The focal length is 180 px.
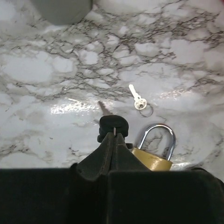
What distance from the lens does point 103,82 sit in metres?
0.29

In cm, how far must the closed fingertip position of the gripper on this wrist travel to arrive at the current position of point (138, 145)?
14.3

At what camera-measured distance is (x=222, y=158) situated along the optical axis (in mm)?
290

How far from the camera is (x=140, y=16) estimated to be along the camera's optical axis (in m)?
0.29

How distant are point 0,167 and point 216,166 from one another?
0.34 m

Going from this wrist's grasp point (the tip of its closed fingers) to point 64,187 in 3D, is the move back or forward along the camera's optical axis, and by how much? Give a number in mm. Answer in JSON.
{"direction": "back", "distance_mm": 115}

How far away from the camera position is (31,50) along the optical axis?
0.955ft

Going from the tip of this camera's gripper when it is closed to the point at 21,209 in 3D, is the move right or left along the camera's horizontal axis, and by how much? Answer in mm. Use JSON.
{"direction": "left", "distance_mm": 17}

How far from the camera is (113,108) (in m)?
0.29

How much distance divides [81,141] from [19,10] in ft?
0.74

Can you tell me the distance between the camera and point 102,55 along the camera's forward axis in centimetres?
29.2

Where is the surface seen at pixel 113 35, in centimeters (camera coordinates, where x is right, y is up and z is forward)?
(0.3, 12.2, 29.2)

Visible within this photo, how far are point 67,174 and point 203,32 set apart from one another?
0.34m

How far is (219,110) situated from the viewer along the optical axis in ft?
0.95

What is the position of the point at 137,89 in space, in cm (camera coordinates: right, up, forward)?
(4.1, 3.7, 29.1)

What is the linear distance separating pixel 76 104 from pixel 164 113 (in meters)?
0.14

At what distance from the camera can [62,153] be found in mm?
288

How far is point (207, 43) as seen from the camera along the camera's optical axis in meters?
0.29

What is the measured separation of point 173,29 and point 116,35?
95mm

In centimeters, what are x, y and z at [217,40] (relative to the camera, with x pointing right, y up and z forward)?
(17.6, 11.9, 29.3)

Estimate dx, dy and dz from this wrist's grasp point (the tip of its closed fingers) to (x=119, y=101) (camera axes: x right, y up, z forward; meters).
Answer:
(0.009, 0.037, 0.141)

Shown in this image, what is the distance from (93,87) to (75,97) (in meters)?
0.03
